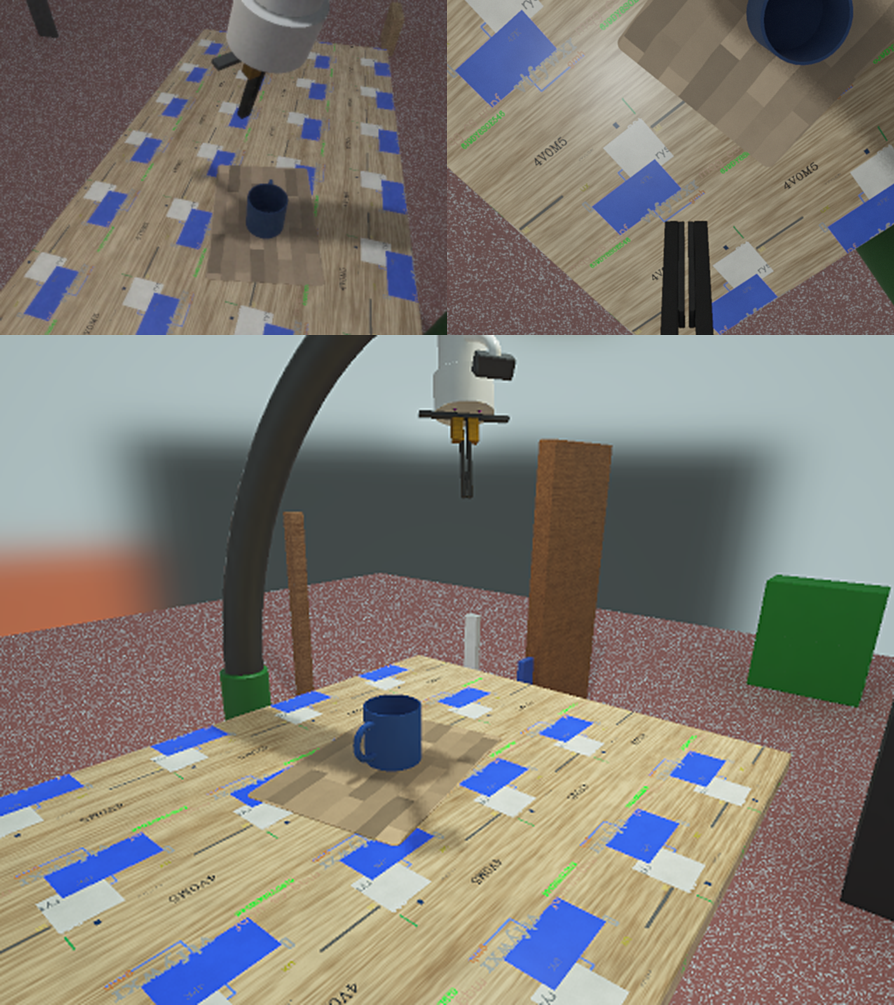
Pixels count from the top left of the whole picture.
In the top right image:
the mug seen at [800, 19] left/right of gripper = right
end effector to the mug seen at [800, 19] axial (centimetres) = 35
